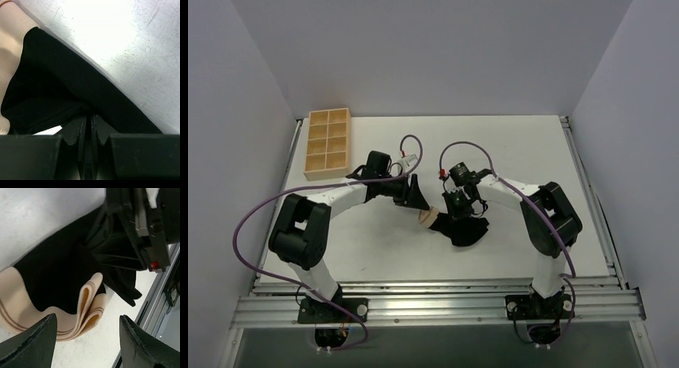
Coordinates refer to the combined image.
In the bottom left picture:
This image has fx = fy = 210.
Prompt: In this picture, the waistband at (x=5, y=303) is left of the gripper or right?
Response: My answer: left.

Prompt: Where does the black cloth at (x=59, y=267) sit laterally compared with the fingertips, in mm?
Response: That's 34 mm left.

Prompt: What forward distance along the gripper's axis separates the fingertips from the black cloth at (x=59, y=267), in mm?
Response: 81 mm forward.

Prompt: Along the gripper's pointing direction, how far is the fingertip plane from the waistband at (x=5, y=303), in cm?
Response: 3 cm from the fingertips.

